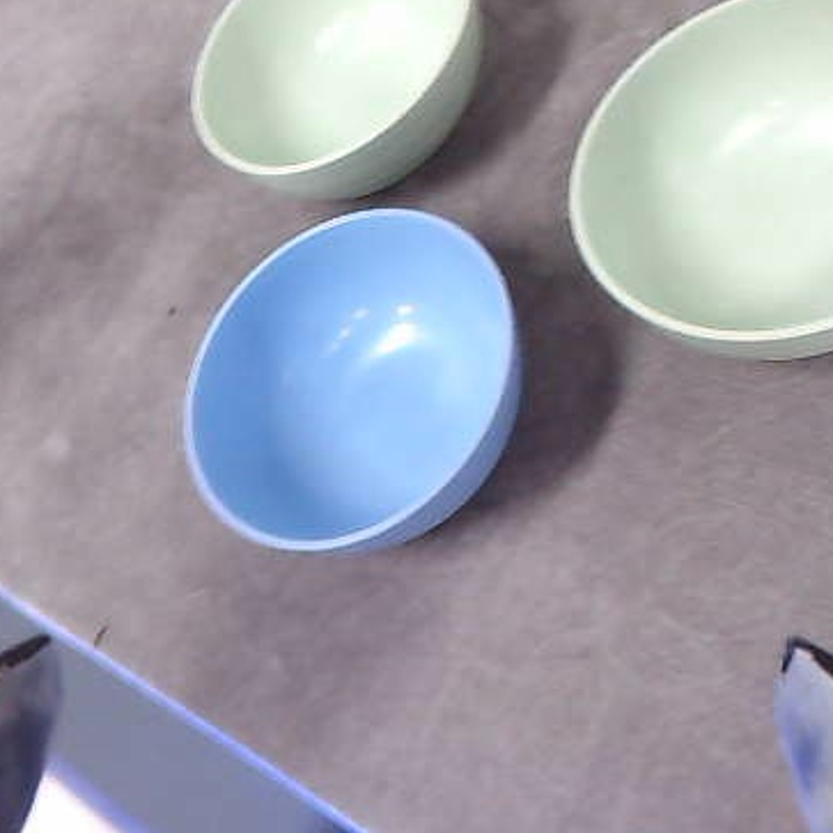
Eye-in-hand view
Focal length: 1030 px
<question>pointing at the top green bowl seen at (338, 67): required horizontal and vertical move
Reply in plain English.</question>
<answer>Before approaching the top green bowl seen at (338, 67), the arm must first move 1.6 inches left and 2.8 inches up.</answer>
<question>Lateral shift needed to align the end effector with the blue bowl seen at (352, 388)? Reply in plain English.</question>
<answer>Measured sideways from the fingers, the position of the blue bowl seen at (352, 388) is 1.2 inches left.</answer>
<question>Is the blue bowl seen at (352, 388) still farther away than 21 inches along the line the tool tip is pointing?</question>
<answer>No.</answer>
